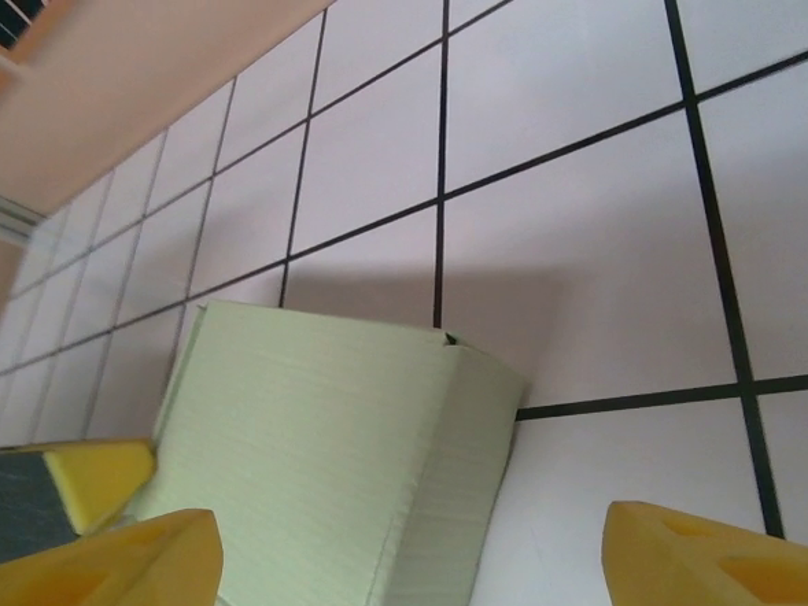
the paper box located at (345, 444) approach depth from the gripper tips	6.6cm
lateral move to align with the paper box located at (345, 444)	1.8cm left
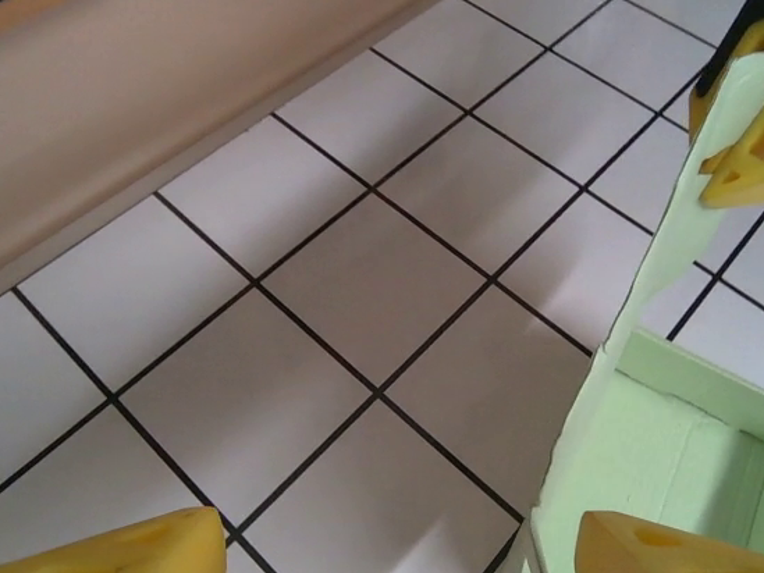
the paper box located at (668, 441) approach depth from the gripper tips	16.8cm
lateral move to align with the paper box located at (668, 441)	14.5cm right
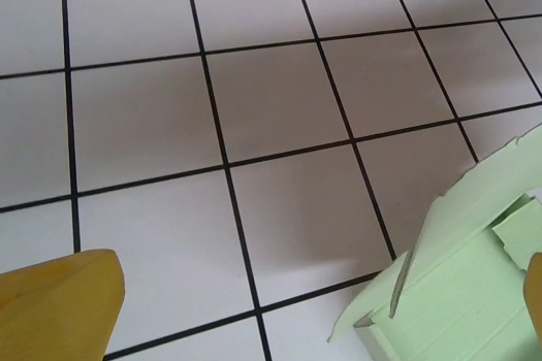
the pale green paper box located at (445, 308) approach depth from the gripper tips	12.5cm
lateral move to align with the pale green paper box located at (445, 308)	8.6cm right
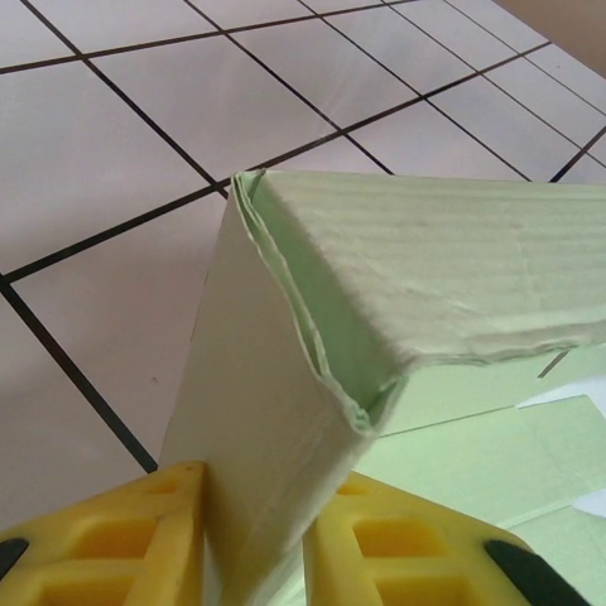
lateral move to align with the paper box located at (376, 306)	1.3cm right
